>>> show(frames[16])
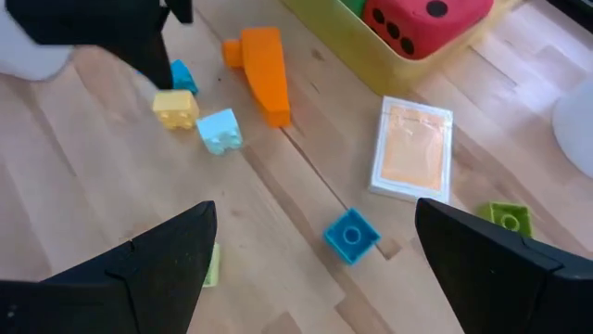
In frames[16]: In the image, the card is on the right.
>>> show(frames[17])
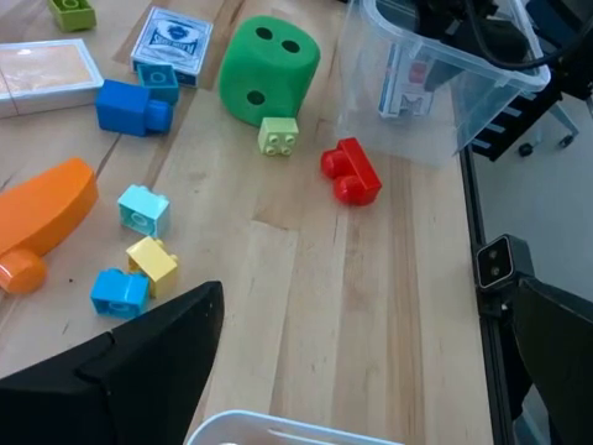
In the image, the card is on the left.
